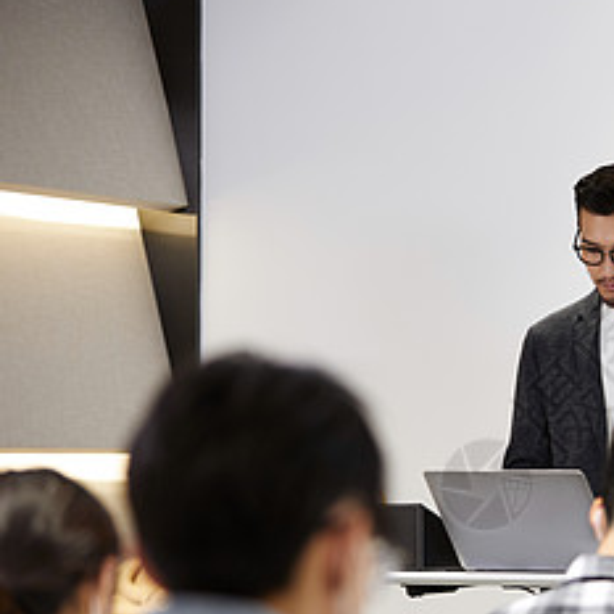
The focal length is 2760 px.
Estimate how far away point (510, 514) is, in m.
4.443
